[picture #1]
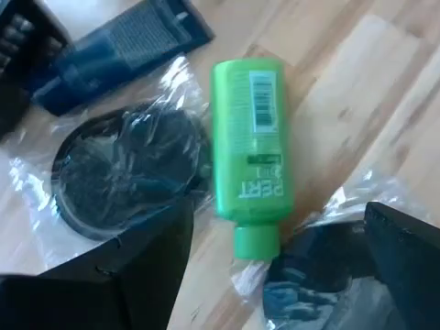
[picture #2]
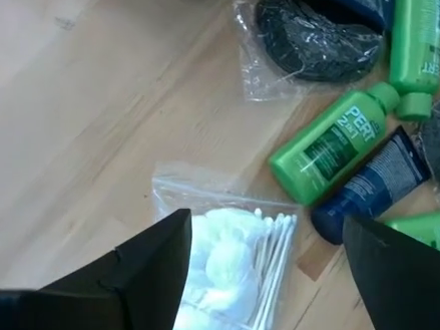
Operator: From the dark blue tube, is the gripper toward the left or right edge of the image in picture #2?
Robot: Left.
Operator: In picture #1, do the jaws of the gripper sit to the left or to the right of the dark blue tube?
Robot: Right.
